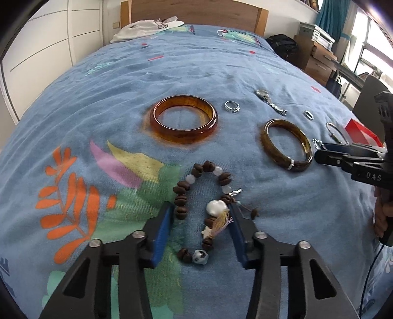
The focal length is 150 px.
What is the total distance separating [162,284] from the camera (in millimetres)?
75

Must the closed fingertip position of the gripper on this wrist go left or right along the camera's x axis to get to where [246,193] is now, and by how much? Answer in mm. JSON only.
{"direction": "right", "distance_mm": 39}

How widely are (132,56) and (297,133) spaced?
0.473m

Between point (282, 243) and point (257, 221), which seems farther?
point (257, 221)

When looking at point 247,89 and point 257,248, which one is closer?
point 257,248

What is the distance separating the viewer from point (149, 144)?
0.136 metres

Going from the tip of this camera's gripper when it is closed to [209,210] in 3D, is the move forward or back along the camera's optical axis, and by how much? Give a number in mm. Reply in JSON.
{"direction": "back", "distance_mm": 24}

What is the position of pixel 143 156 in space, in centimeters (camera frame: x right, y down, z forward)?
(-5.0, -1.0, 12.8)

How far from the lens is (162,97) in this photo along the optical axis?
0.180 meters

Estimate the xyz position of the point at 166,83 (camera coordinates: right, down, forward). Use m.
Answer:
(-0.052, -0.131, 0.207)

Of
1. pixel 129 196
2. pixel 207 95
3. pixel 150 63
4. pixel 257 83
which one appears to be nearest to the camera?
pixel 129 196

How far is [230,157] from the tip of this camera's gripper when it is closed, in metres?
0.053

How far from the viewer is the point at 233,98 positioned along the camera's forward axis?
0.647 feet

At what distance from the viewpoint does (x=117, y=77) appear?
0.224m

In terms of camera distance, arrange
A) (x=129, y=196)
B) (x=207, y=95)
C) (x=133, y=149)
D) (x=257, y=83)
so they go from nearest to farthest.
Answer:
(x=129, y=196) < (x=133, y=149) < (x=207, y=95) < (x=257, y=83)

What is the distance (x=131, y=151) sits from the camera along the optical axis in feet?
0.426

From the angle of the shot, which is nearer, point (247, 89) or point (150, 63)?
point (247, 89)

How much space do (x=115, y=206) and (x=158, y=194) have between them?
0.035 m

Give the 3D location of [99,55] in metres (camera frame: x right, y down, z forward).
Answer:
(-0.450, -0.503, 0.425)

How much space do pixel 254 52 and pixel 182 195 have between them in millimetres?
824

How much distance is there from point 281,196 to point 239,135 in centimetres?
7.7

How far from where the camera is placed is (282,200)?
0.119 meters

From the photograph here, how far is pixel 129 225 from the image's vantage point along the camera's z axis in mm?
94

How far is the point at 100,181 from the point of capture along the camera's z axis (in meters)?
0.110

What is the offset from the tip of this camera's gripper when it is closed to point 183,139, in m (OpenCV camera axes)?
(-0.016, -0.062, 0.013)

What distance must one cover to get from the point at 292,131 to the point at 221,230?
164 millimetres

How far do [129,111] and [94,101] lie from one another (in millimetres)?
83
